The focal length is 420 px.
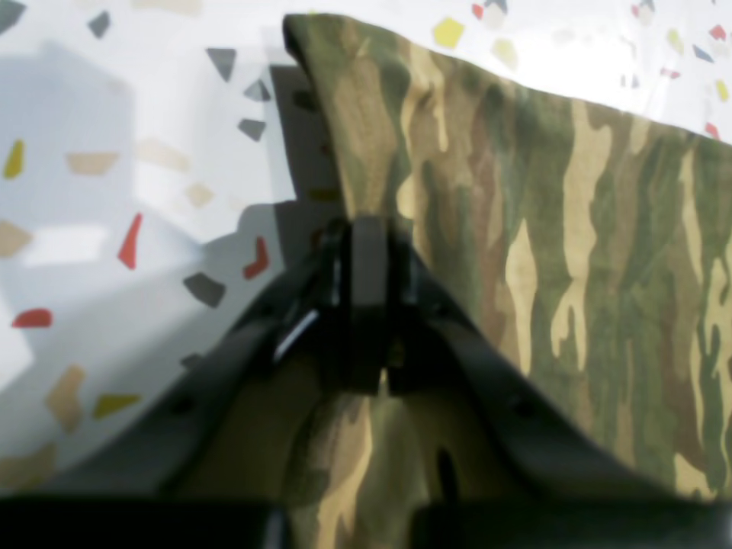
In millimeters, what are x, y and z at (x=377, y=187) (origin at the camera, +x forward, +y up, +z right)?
(129, 27, 3)

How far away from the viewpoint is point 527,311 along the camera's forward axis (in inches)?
6.25

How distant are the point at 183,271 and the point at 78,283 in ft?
0.08

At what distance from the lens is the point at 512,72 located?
182 millimetres

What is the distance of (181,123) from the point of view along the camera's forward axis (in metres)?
0.12

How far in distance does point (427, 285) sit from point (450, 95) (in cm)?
8.6

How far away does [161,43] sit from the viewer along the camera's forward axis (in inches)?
4.72

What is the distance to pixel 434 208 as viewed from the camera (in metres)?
0.14

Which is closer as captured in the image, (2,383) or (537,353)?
(2,383)

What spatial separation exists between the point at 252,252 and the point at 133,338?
39 millimetres

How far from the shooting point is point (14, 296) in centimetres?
9.9

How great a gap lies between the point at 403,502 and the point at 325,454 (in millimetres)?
29

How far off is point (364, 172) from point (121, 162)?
2.67 inches

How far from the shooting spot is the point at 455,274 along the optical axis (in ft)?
0.47

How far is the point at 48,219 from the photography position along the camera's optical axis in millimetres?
104

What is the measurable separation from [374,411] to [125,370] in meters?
0.07

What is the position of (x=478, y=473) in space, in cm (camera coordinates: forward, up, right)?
(6.7, -3.2, 1.8)

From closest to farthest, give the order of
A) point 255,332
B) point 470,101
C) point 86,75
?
point 255,332, point 86,75, point 470,101

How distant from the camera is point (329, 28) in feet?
0.41

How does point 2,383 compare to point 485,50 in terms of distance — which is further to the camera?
point 485,50

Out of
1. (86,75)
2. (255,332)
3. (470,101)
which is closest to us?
(255,332)

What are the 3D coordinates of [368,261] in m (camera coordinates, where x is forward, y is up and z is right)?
(0.102, 0.003, 0.001)
